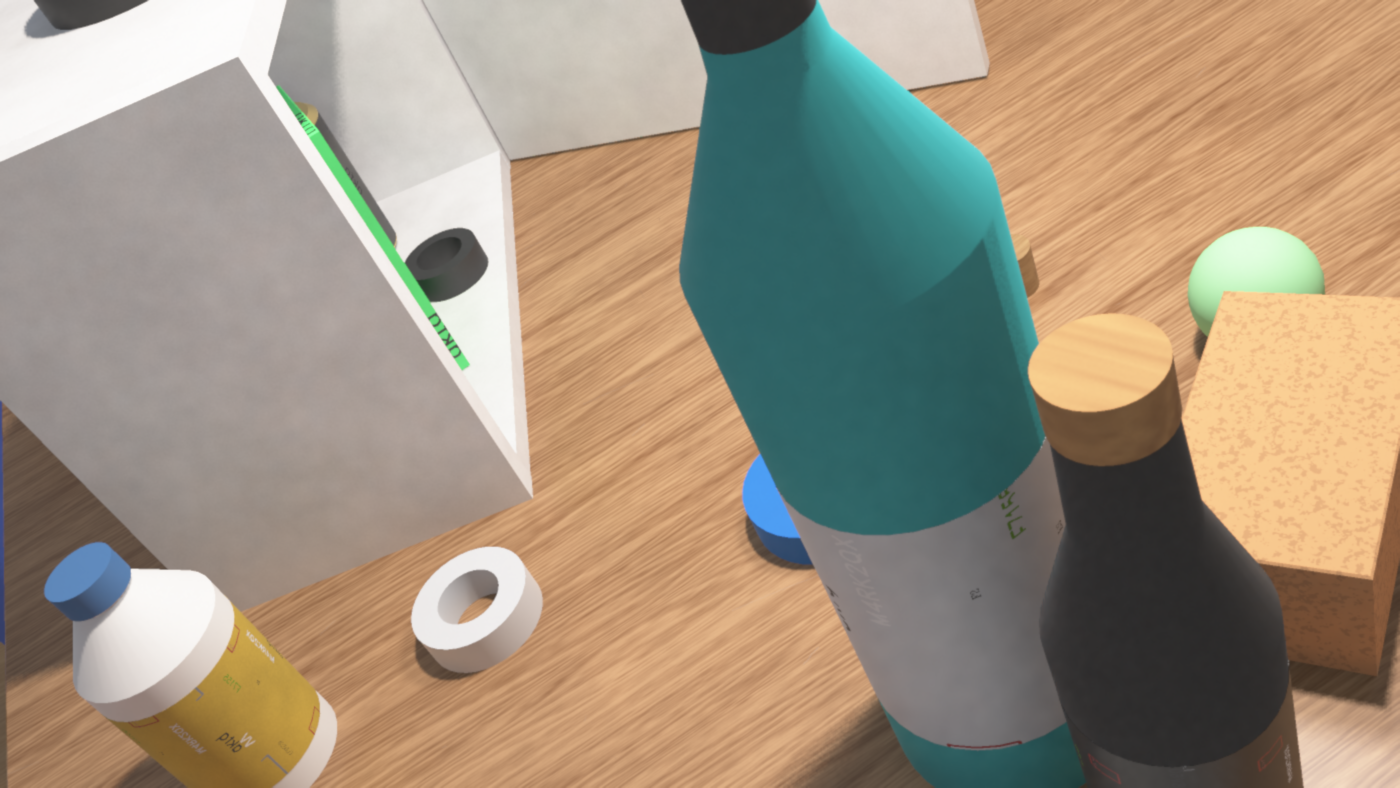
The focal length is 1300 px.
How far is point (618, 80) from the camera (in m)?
0.878
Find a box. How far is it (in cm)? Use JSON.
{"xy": [1307, 459], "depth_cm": 45.5}
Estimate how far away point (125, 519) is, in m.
0.647
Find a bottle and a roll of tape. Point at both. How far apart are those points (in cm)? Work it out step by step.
Bottle: at (1152, 582), depth ~ 30.3 cm
Roll of tape: at (488, 628), depth ~ 59.4 cm
Gap in the image plane ~ 21.1 cm
Depth gap = 59.4 - 30.3 = 29.1 cm
Distance = sqrt(gap in the image plane**2 + depth gap**2) = sqrt(21.1**2 + 29.1**2) = 35.9 cm
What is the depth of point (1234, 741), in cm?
32.6
